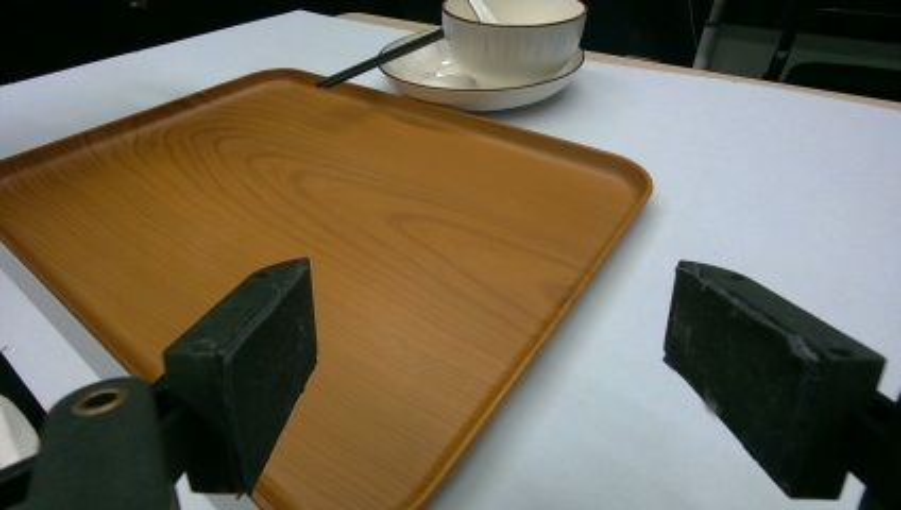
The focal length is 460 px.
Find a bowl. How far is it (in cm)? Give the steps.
Position in the image: (511, 52)
Edge pixels: (449, 43), (579, 43)
Apparent span = 579 − 449 = 130 px
Actual span ≈ 10.1 cm
Distance = focal length × actual span / apparent span = 460 × 10.1 / 130 = 35.7 cm
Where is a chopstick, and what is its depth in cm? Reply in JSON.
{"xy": [326, 81], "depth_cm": 41.5}
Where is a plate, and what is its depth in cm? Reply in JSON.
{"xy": [443, 88], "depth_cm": 35.4}
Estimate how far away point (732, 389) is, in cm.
8.0
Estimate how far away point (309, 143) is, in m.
0.35
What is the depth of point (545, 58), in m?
0.35
